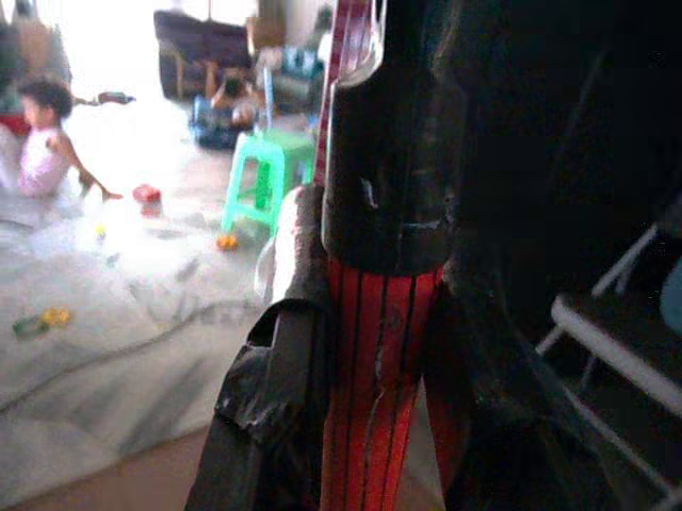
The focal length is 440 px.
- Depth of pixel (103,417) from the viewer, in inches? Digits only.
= 38.3
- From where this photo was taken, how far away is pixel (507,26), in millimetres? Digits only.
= 902
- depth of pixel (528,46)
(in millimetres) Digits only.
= 922
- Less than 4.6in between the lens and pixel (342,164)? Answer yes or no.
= yes
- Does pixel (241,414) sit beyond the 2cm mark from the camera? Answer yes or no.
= yes
